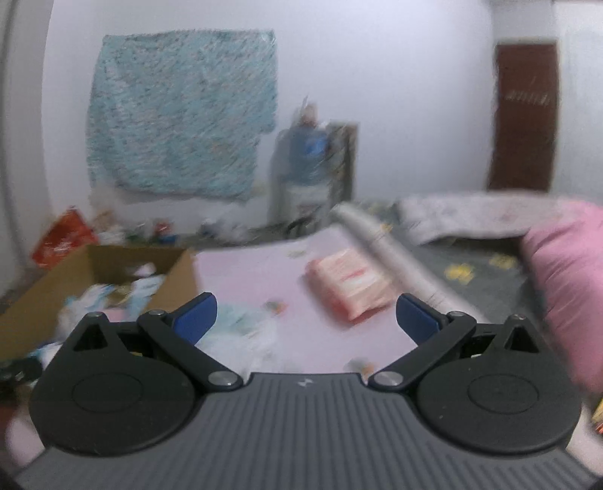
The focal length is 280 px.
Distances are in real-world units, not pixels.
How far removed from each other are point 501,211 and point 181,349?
1149mm

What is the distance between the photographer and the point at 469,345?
74mm

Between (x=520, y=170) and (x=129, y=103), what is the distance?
3.551m

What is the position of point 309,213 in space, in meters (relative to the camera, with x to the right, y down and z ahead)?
(0.038, -0.106, 2.048)

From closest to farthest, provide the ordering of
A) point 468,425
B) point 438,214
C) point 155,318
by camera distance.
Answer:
point 468,425, point 155,318, point 438,214

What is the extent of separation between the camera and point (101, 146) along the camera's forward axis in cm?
165.7

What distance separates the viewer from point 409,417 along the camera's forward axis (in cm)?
4.2

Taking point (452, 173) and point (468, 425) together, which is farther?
point (452, 173)

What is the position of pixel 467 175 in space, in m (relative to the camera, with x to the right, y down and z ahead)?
(1.789, -0.566, 2.661)

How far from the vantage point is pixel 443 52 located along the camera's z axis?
6.854ft

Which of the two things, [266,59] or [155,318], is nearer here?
[155,318]

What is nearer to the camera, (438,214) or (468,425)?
(468,425)

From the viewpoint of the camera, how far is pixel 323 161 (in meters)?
2.006

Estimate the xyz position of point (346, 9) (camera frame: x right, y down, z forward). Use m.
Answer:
(0.349, -1.769, 1.758)

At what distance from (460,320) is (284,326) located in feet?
1.563

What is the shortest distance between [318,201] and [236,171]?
65.7 cm

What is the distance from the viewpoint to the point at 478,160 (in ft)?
8.669

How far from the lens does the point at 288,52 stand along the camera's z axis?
180.7cm

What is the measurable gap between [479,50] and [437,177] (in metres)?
1.614

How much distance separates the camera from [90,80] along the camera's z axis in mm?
1438

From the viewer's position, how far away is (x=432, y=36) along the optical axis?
78.85 inches

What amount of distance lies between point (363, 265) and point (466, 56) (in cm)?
288.8

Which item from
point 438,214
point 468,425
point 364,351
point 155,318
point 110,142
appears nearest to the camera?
point 468,425
